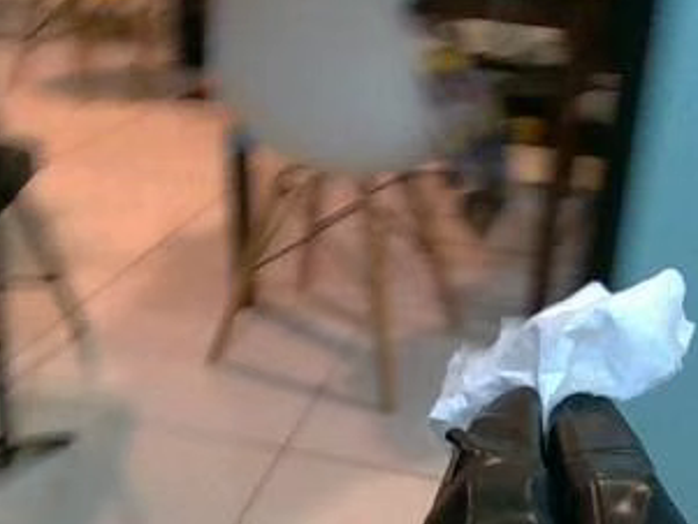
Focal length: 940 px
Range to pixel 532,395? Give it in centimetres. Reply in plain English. I'd estimate 9.3 cm.
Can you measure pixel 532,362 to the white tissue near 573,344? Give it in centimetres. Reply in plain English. Approximately 0.5 cm.
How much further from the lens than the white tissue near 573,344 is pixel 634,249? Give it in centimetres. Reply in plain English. Pixel 634,249 is 48.9 cm farther back.
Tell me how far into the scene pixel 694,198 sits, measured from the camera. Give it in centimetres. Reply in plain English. The camera is 56.5 cm from pixel 694,198.
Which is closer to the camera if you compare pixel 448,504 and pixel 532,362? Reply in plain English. Pixel 448,504 is closer to the camera.
